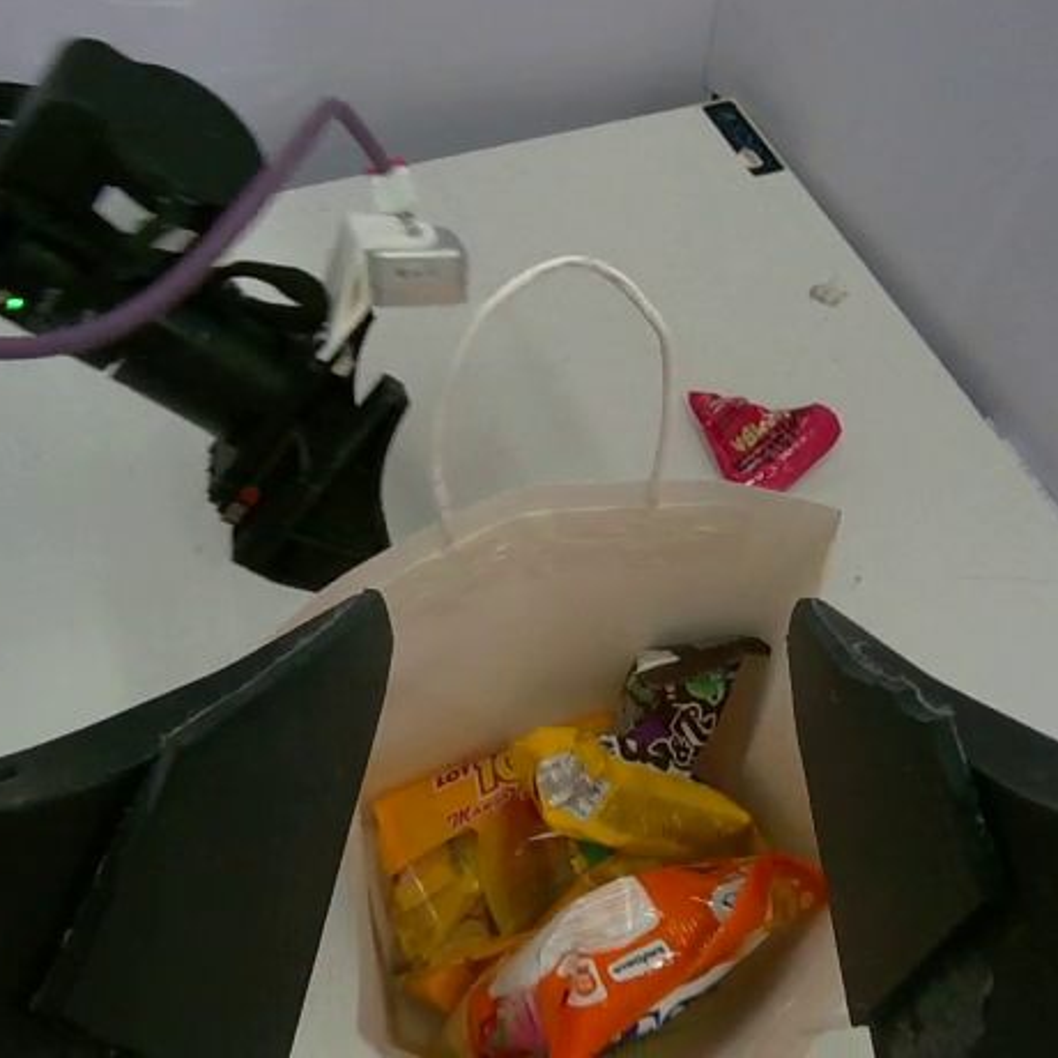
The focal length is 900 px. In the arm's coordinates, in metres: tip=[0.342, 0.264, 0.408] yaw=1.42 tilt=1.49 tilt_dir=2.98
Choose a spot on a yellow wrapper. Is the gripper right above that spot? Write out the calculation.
Yellow wrapper: pixel (626, 801)
Where the gripper would land: (552, 900)
Offset right in the image: about 0.030 m
Offset up in the image: about 0.045 m
Image right, in the arm's axes = (cos(yaw), sin(yaw)) = (cos(1.42), sin(1.42)) = (0.150, 0.989)
Image up, in the arm's axes = (-sin(yaw), cos(yaw)) = (-0.989, 0.150)
Move = offset right * image right + offset up * image up = 0.030 * (0.150, 0.989) + 0.045 * (-0.989, 0.150) = (-0.040, 0.036) m
Target = tip + move = (0.342, 0.264) + (-0.040, 0.036) = (0.302, 0.300) m
Length of the move = sqrt((-0.040)^2 + 0.036^2) = 0.054 m
Lined up (within 0.02 m)? 0.054 >= 0.02, so no
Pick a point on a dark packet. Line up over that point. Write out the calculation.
Dark packet: pixel (684, 702)
Where the gripper would land: (552, 900)
Offset right in the image: about 0.057 m
Offset up in the image: about 0.095 m
Image right, in the arm's axes = (cos(yaw), sin(yaw)) = (cos(1.42), sin(1.42)) = (0.150, 0.989)
Image up, in the arm's axes = (-sin(yaw), cos(yaw)) = (-0.989, 0.150)
Move = offset right * image right + offset up * image up = 0.057 * (0.150, 0.989) + 0.095 * (-0.989, 0.150) = (-0.085, 0.071) m
Target = tip + move = (0.342, 0.264) + (-0.085, 0.071) = (0.257, 0.335) m
Length of the move = sqrt((-0.085)^2 + 0.071^2) = 0.111 m
Lined up before the move (within 0.02 m)? 0.111 >= 0.02, so no
